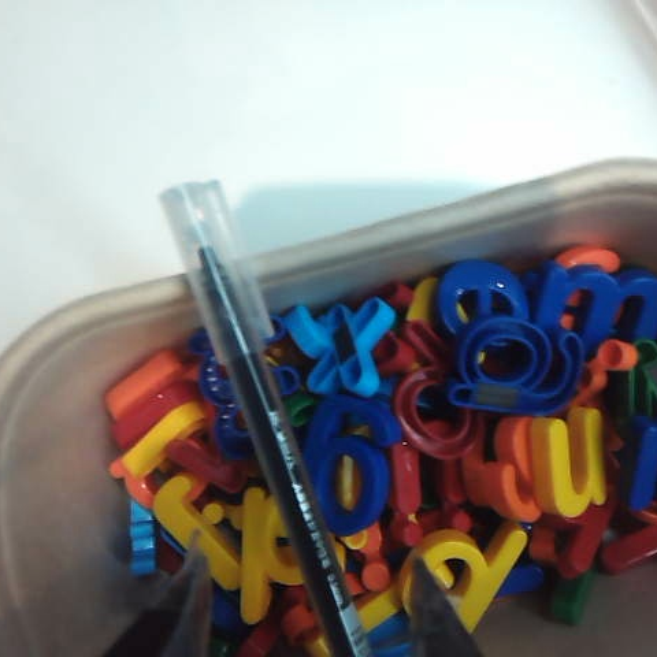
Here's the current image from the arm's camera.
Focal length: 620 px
[request] What lateral correction lines the TCP up with the container at (51,589)?
[reply] About 0.064 m to the left.
[request] I need the approach-axis distance from the fingertips to the container at (51,589).
[reply] Still 0.028 m.
[request] Determine the vertical component, in the gripper camera image, of the container at (51,589)'s offset from the gripper's pointing line.
[reply] 0.045 m down.
